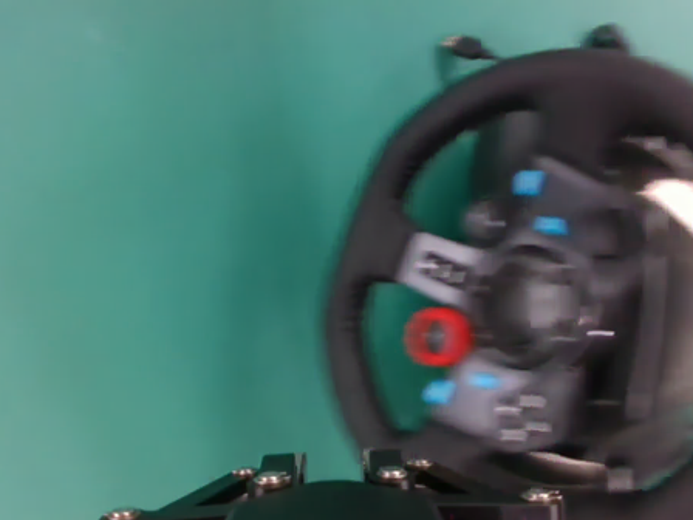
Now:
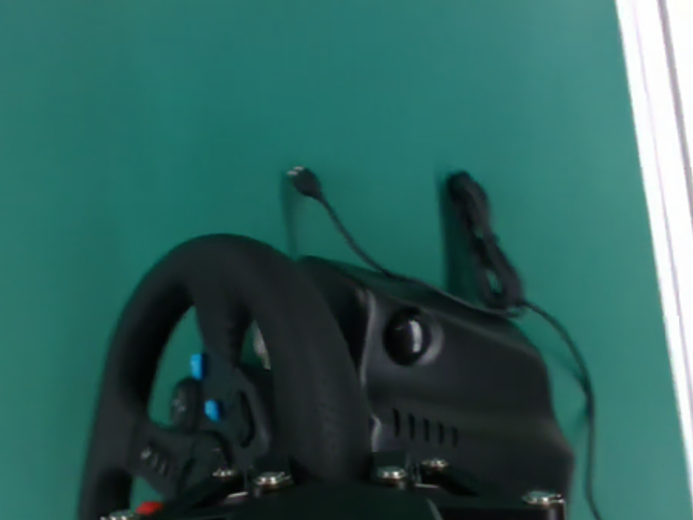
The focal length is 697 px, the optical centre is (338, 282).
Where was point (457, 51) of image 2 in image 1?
out of view
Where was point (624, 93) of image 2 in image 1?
out of view
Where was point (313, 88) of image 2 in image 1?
out of view
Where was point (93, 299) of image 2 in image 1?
[268, 184]
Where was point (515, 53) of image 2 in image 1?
out of view
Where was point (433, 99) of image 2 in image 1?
out of view
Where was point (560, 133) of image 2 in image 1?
out of view
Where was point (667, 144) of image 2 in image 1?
out of view
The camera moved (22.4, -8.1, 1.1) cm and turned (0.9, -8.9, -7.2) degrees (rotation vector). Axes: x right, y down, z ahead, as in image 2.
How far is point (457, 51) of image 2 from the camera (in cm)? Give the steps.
In image 1: out of view, so can't triangulate
Estimated depth ~ 50.7 cm
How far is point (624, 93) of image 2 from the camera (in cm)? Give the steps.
In image 1: out of view, so can't triangulate
Estimated depth ~ 50.2 cm
